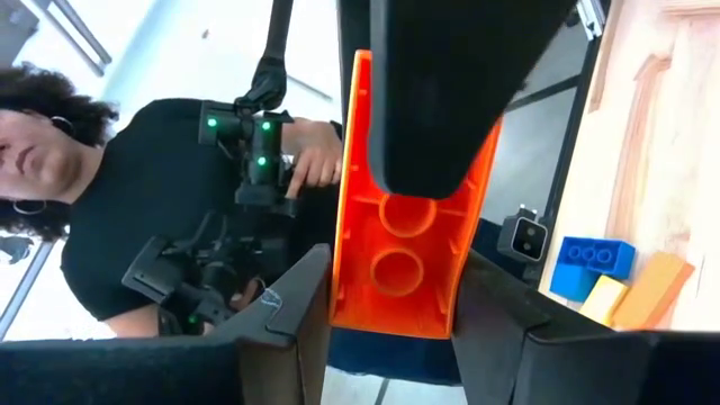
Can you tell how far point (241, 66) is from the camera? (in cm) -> approx. 355 cm
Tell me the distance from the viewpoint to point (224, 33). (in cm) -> approx. 350 cm
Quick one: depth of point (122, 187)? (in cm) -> approx. 59 cm
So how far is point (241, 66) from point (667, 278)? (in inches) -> approx. 150 in
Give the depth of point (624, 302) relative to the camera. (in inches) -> approx. 13 in
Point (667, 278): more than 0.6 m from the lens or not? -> no
